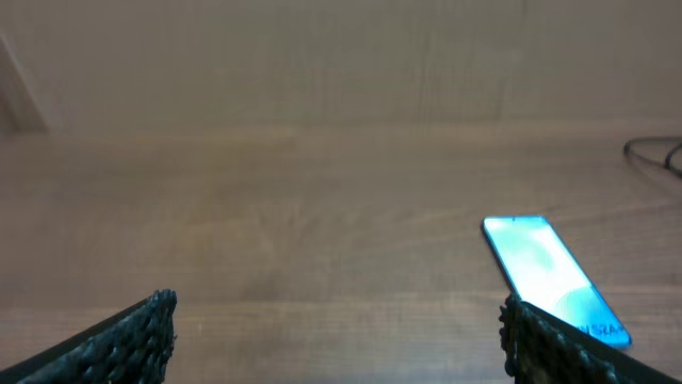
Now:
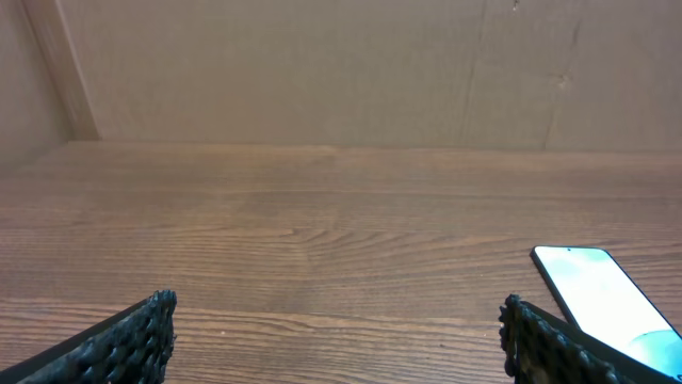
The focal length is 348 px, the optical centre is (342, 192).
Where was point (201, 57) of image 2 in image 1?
[149, 40]
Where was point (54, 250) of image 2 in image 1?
[18, 258]
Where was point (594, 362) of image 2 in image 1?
on the gripper
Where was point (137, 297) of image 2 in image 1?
[113, 299]
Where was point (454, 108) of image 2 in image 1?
[411, 82]
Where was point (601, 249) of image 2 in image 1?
[541, 216]
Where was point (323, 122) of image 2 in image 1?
[283, 101]
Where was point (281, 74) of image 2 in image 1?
[236, 54]
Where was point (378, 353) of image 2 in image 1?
[344, 331]
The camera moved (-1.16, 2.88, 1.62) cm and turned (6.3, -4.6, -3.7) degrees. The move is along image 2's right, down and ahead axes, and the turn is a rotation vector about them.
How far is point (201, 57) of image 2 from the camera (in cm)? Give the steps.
Same point in image 1: (149, 40)
Lens distortion: small
Corrected for the turn = (149, 40) rotated by (-6.3, 4.6, 3.7) degrees = (199, 78)
Disparity in y = 78 - 57 = 21 px
Pixels from centre = 78 - 192 = -114 px
Depth = (focal length * move down - pixels from centre * move ahead) / disparity = (348 * 2.88 - (-114) * 1.62) / 21 = (1002.24 - (-184.68)) / 21 = 1186.92 / 21 = 56.5 cm
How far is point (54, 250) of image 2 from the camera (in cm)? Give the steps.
Same point in image 1: (18, 258)
Lens distortion: small
Corrected for the turn = (18, 258) rotated by (-6.3, 4.6, 3.7) degrees = (56, 273)
Disparity in y = 273 - 250 = 23 px
Pixels from centre = 273 - 192 = 81 px
Depth = (focal length * move down - pixels from centre * move ahead) / disparity = (348 * 2.88 - 81 * 1.62) / 23 = (1002.24 - 131.22) / 23 = 871.02 / 23 = 37.9 cm
